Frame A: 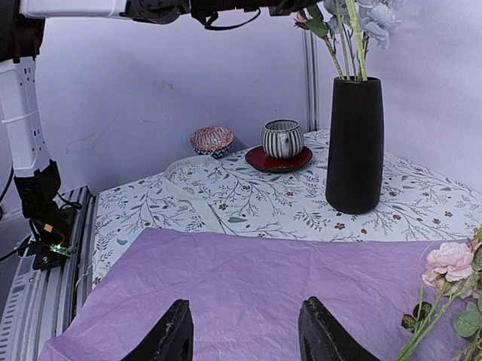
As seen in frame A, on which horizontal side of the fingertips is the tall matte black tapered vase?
Right.
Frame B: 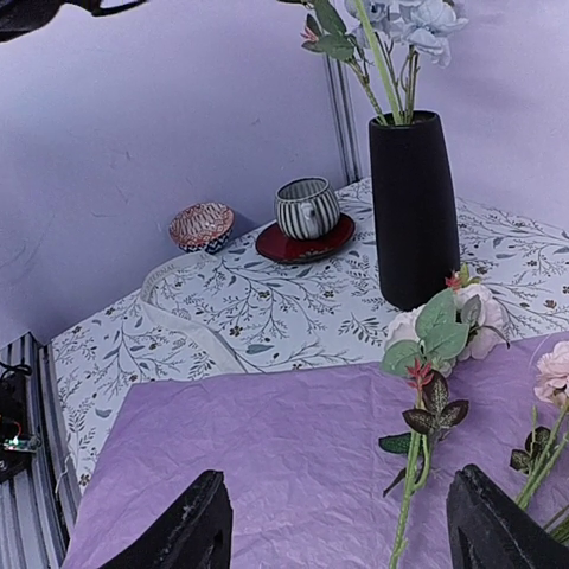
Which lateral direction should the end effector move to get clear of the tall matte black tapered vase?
Left.
